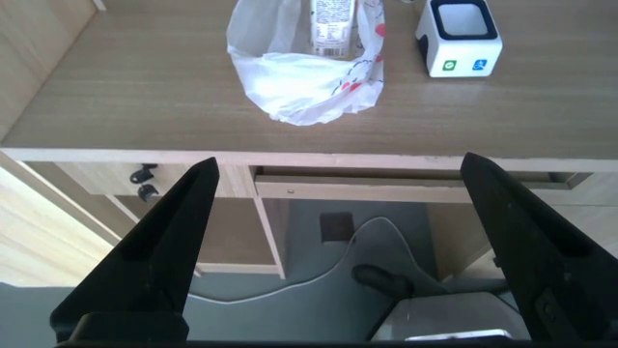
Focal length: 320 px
[request] I'm wondering how far the drawer at pixel (406,182) is from the bag at pixel (309,82). (Unit: cm)
[reply] 22.8 centimeters
[request] At what distance from the camera does the bag at pixel (309,82) appear? (Unit: cm)
[reply] 38.5 centimeters
[request] What's the depth to the drawer at pixel (406,182)? (Unit: cm)
[reply] 50.6 centimeters
[request] What depth does the camera see point (573,267) at? (Unit: cm)
[reply] 7.6 centimeters
[request] From where this photo was taken, how far away is point (511,145)? (Unit: cm)
[reply] 41.9 centimeters
